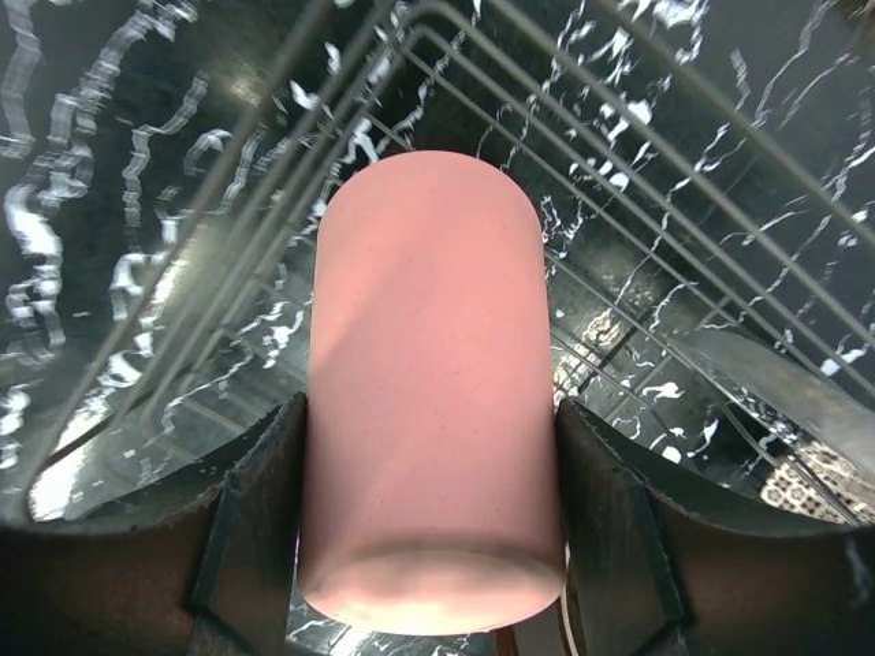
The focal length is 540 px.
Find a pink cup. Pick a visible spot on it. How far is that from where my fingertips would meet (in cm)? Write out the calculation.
Where the fingertips would meet: at (436, 403), depth ≈ 14.9 cm
Pink cup: at (427, 410), depth ≈ 11.5 cm
Ahead = object depth - fingertip depth = 11.5 - 14.9 = -3.4 cm
Right of the fingertips ≈ -0.2 cm
Down from the fingertips ≈ -0.3 cm
Straight-line distance = √(ahead² + right² + down²) = √((-3.4)² + (-0.2)² + (-0.3)²) = 3.4 cm
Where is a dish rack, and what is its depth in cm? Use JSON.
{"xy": [643, 178], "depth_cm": 26.5}
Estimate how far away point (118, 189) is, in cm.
25.5
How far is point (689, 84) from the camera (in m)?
0.250
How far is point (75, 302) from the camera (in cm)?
27.4
